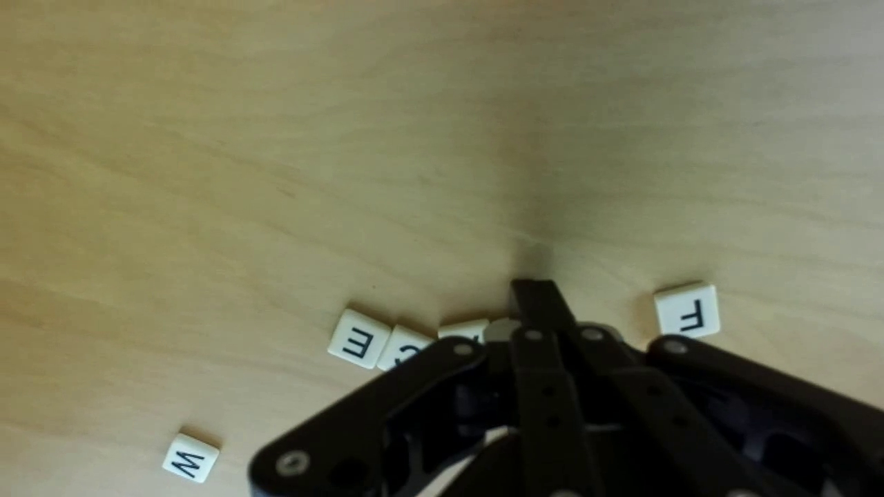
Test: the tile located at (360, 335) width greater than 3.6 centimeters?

No.

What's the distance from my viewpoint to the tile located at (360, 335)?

179 millimeters.

